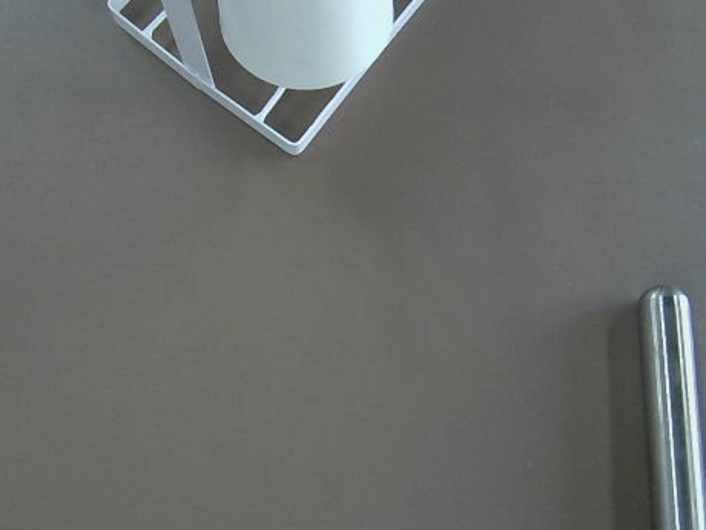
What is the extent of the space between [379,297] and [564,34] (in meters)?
0.18

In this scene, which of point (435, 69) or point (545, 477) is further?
point (435, 69)

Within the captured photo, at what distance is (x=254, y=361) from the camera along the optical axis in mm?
360

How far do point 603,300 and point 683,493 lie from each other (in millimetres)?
100

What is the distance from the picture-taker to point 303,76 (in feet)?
0.97

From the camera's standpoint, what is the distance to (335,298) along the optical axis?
370 mm

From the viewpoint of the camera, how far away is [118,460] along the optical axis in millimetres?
345

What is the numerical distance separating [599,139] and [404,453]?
201 mm

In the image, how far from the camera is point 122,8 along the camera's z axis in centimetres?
39.7

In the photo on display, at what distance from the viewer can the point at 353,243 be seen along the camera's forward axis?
37.7 centimetres

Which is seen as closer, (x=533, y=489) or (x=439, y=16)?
(x=533, y=489)

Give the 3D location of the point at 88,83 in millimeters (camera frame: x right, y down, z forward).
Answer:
(-145, -99, 387)

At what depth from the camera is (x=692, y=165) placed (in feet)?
1.31

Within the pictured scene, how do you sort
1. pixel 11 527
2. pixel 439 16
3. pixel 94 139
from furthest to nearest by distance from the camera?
1. pixel 439 16
2. pixel 94 139
3. pixel 11 527

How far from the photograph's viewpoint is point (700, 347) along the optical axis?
37.8 cm

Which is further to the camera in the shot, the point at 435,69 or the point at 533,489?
the point at 435,69

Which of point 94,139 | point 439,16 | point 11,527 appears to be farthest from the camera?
point 439,16

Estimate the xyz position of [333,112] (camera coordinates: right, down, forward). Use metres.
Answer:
(-0.011, -0.083, 0.393)

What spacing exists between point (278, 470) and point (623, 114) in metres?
0.27

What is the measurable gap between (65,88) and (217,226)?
11.5cm

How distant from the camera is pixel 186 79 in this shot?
0.39 m

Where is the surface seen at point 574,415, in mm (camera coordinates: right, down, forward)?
(112, 76, 366)

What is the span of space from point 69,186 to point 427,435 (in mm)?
227
